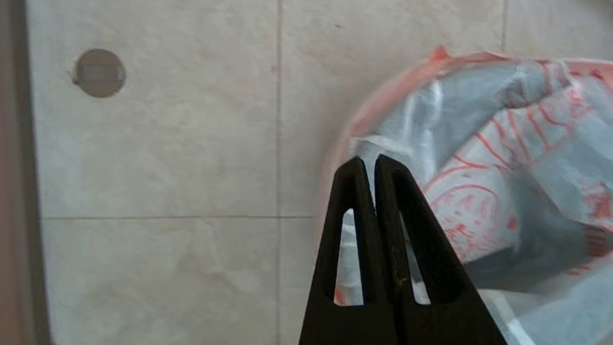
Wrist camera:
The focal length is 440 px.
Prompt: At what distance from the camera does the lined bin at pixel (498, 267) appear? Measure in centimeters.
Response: 42.1 centimeters

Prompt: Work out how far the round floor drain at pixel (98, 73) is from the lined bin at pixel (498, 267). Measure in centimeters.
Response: 52.3 centimeters

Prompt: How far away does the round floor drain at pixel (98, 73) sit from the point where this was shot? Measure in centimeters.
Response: 58.0 centimeters

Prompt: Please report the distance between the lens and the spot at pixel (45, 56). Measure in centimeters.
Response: 57.5 centimeters

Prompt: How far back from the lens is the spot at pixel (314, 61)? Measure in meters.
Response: 0.599 meters

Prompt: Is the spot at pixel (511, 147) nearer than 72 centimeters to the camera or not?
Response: Yes

